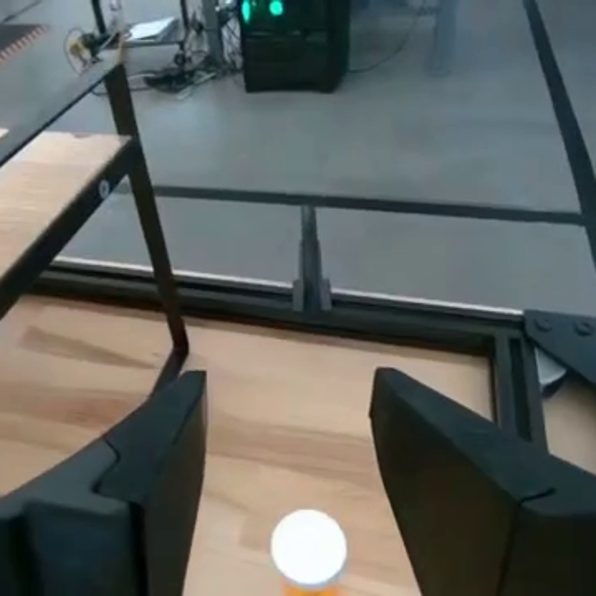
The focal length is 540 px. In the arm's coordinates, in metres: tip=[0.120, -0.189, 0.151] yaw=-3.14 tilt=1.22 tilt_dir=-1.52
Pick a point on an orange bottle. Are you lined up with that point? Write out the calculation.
Orange bottle: pixel (307, 552)
Going straight down, the gripper lands at: (296, 433)
Offset right in the picture ~ -0.001 m
Offset up in the picture ~ 0.013 m, ignoring height (the point only appears below the landing spot because of the viewpoint)
Picture right, in the arm's axes = (cos(yaw), sin(yaw)) = (cos(-3.14), sin(-3.14)) = (-1.000, -0.002)
Picture up, in the arm's axes = (-sin(yaw), cos(yaw)) = (0.002, -1.000)
Move = offset right * picture right + offset up * picture up = -0.001 * (-1.000, -0.002) + 0.013 * (0.002, -1.000) = (0.001, -0.013) m
Goal = tip + move = (0.120, -0.189) + (0.001, -0.013) = (0.121, -0.202) m
Length of the move = sqrt(0.001**2 + (-0.013)**2) = 0.013 m
Lined up (within 0.02 m)? 0.013 < 0.02, so yes
